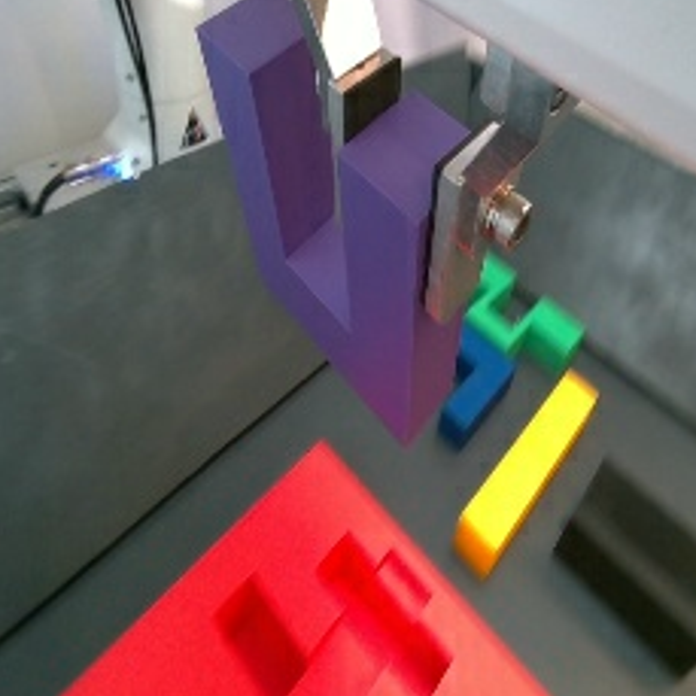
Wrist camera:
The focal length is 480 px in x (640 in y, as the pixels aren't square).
[request] Is it left or right that the blue U-shaped block at pixel (484, 375) needs to move in order to be horizontally centred in the image?
[reply] left
[request] The blue U-shaped block at pixel (484, 375) won't move. To reach it, does the long yellow bar go up or down in the image?
[reply] up
[request] which way should the long yellow bar move sideways to be horizontally centered in the image? one word please.
[reply] left
